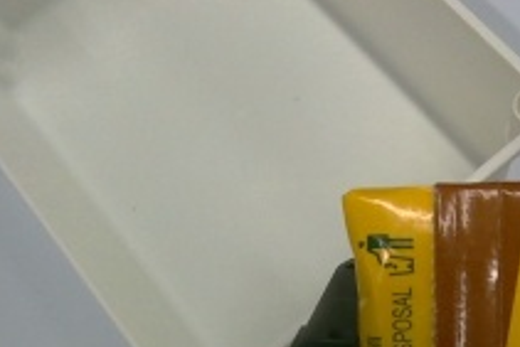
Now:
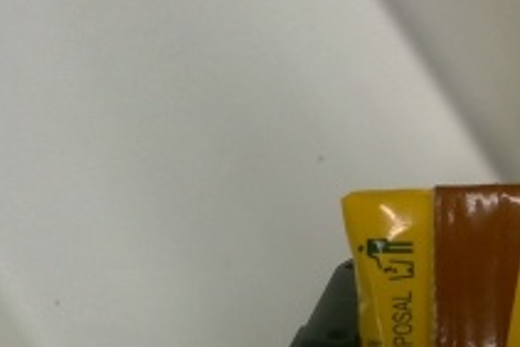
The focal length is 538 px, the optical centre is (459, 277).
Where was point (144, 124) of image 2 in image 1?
[186, 97]
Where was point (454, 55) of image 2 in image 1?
[370, 32]
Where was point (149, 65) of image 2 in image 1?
[187, 64]
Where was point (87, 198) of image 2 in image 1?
[151, 144]
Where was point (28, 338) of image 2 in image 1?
[115, 232]
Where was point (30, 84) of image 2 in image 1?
[115, 86]
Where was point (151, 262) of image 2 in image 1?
[194, 174]
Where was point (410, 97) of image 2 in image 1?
[347, 57]
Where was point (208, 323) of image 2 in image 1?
[233, 204]
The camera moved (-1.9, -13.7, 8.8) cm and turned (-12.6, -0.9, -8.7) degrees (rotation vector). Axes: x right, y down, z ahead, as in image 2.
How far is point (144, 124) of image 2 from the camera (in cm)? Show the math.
Same point in image 1: (186, 97)
Lens distortion: small
With the camera's turn undone = (186, 97) rotated by (12.6, 0.9, 8.7) degrees = (209, -90)
Disparity in y = -90 - 124 = -214 px
Pixels from centre = -90 - 277 = -367 px
Depth = (focal length · move down - pixels from centre · move ahead) / disparity = (538 · (-13.7) - (-367) · 8.8) / (-214) = (-7370.6 - (-3229.6)) / (-214) = -4141 / (-214) = 19.4 cm
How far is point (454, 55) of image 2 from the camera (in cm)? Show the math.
Same point in image 1: (370, 32)
Lens distortion: small
With the camera's turn undone = (370, 32) rotated by (12.6, 0.9, 8.7) degrees = (420, -141)
Disparity in y = -141 - 55 = -196 px
Pixels from centre = -141 - 277 = -418 px
Depth = (focal length · move down - pixels from centre · move ahead) / disparity = (538 · (-13.7) - (-418) · 8.8) / (-196) = (-7370.6 - (-3678.4)) / (-196) = -3692.2 / (-196) = 18.8 cm
